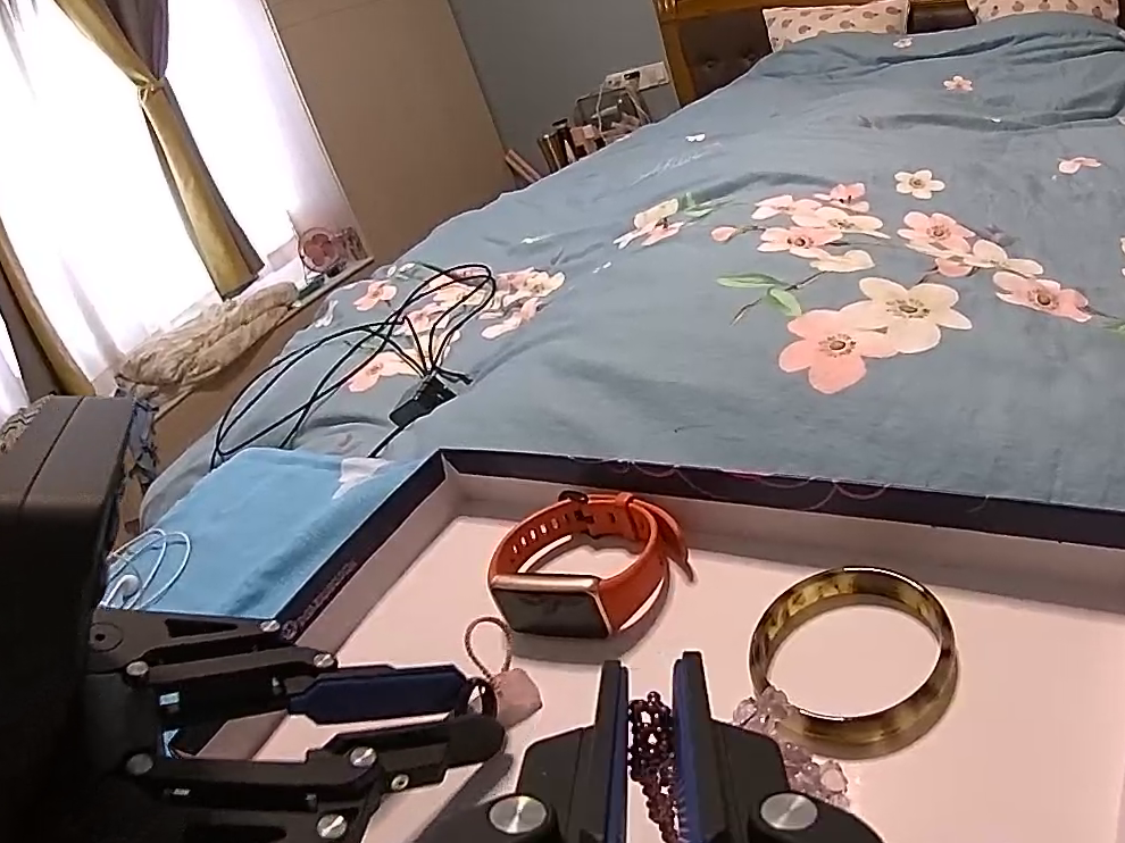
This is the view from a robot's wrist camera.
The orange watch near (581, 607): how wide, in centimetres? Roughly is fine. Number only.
7

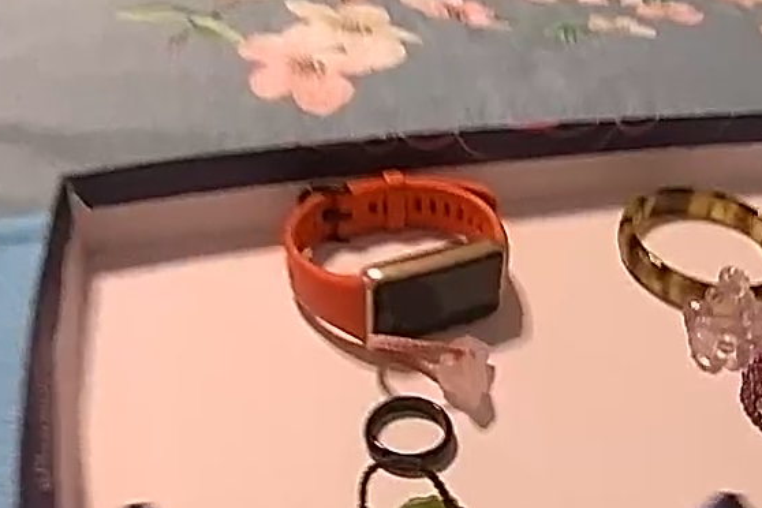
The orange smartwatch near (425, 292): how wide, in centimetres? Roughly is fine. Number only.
6

